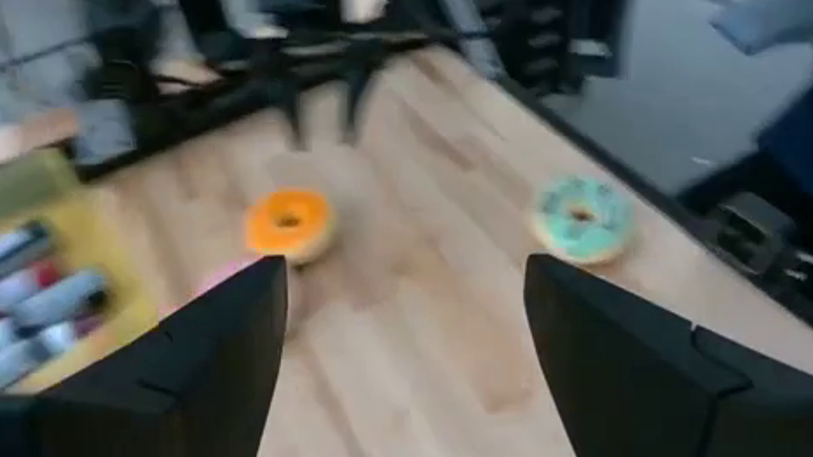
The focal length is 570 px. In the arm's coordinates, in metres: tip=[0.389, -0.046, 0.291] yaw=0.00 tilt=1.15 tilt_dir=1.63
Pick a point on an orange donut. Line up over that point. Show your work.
Orange donut: pixel (290, 220)
Where the gripper would land: below the picture
Offset right in the picture ≈ -0.113 m
Offset up in the picture ≈ 0.270 m
Picture right, in the arm's axes = (cos(yaw), sin(yaw)) = (cos(0.00), sin(0.00)) = (1.000, 0.000)
Picture up, in the arm's axes = (-sin(yaw), cos(yaw)) = (0.000, 1.000)
Move = offset right * picture right + offset up * picture up = -0.113 * (1.000, 0.000) + 0.270 * (0.000, 1.000) = (-0.113, 0.270) m
Target = tip + move = (0.389, -0.046) + (-0.113, 0.270) = (0.276, 0.224) m
Distance to move = sqrt((-0.113)^2 + 0.270^2) = 0.293 m
Lined up before moving (within 0.02 m)? 0.293 >= 0.02, so no
